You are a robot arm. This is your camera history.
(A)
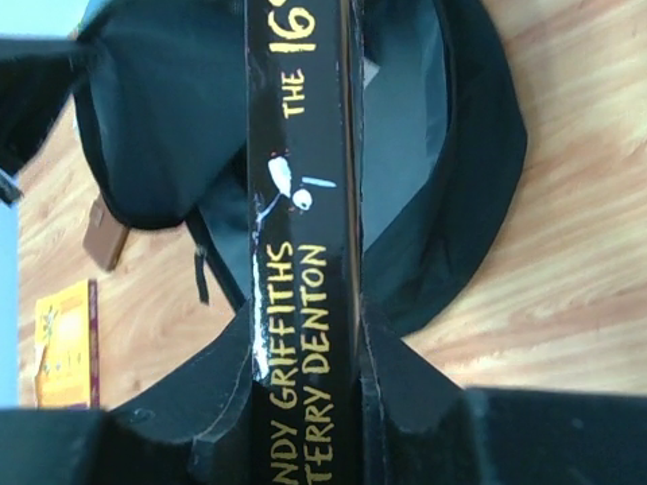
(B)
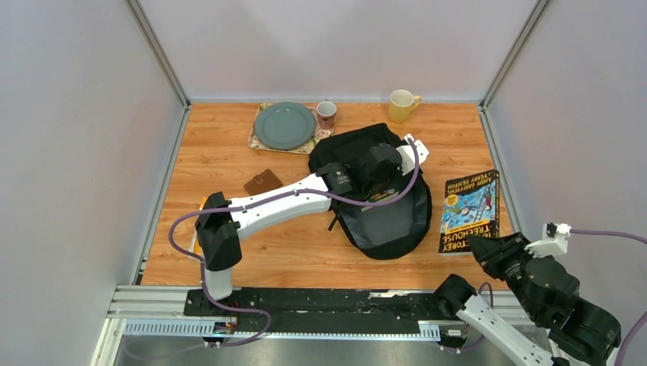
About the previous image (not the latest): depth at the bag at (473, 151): 35.6 centimeters
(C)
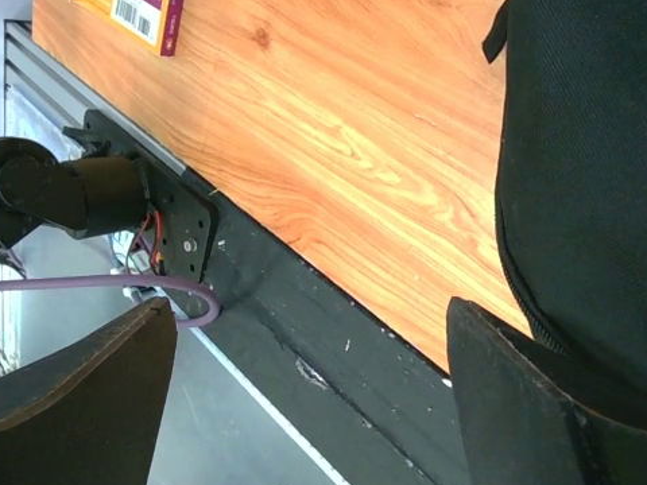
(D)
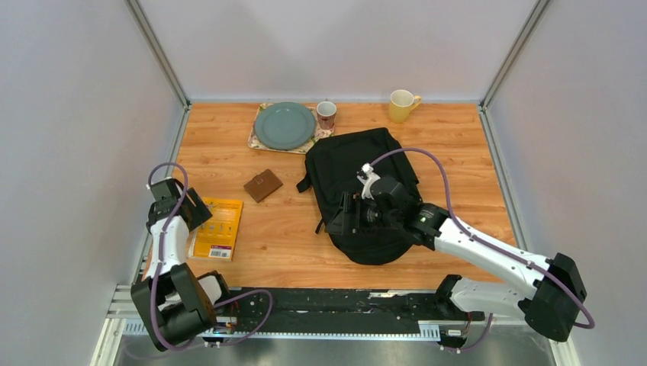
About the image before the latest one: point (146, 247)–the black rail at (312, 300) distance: 19.3 centimeters
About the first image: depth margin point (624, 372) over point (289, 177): 23.2 centimeters
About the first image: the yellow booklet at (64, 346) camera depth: 75.3 centimeters
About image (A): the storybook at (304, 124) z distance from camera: 9.4 centimeters
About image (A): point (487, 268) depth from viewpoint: 38.8 centimeters
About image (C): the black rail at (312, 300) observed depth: 37.7 centimeters
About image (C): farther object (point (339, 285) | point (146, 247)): point (146, 247)
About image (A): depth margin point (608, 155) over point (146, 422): 27.4 centimeters
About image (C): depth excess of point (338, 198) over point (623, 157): 16.6 centimeters
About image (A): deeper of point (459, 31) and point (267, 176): point (459, 31)
